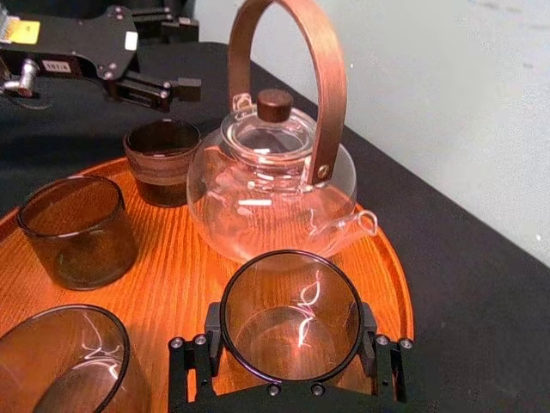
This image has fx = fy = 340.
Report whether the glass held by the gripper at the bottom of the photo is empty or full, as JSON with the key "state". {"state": "empty"}
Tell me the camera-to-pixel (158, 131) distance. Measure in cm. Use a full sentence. Pixel (158, 131) has a depth from the camera of 33.3 centimeters.
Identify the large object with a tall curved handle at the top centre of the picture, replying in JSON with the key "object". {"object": "glass teapot"}
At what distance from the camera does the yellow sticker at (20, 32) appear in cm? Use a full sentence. The camera is separated from the yellow sticker at (20, 32) by 25.9 centimeters.
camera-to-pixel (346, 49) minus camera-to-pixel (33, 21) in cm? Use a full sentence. The distance from the camera to pixel (346, 49) exceeds that to pixel (33, 21) by 19.0 centimeters.
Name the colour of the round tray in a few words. Orange-brown
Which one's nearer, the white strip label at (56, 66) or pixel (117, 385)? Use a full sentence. Between the white strip label at (56, 66) and pixel (117, 385), the one closer to the camera is pixel (117, 385).
